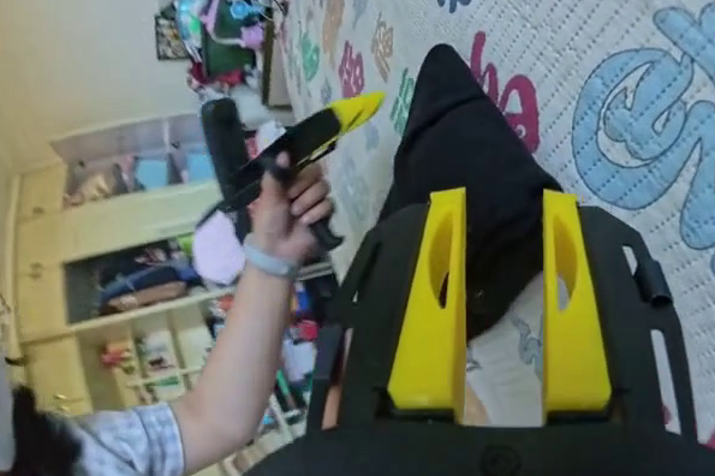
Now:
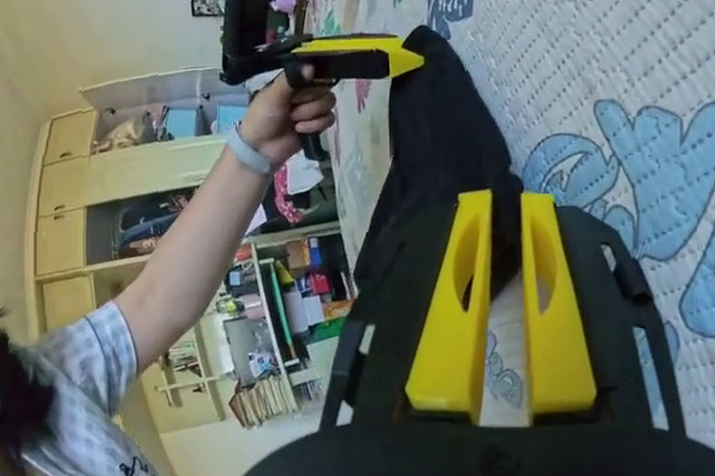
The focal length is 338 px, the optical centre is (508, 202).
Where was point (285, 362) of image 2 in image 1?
[284, 413]
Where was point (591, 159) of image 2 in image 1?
[660, 66]
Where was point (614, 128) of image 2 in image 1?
[680, 30]
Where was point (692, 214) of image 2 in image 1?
out of view
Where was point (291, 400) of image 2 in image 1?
hidden
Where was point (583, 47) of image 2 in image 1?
out of view
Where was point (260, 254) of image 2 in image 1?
hidden
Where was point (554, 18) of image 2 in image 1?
out of view
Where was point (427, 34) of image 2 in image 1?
moved
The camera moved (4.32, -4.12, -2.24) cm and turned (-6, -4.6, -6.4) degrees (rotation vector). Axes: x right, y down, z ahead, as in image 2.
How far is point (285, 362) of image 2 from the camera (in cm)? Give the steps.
In image 1: (284, 413)
Lens distortion: too large to triangulate
Depth by eye: about 134.5 cm
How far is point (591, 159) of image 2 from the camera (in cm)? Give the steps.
In image 1: (660, 66)
Lens distortion: too large to triangulate
Depth by eye: about 13.2 cm
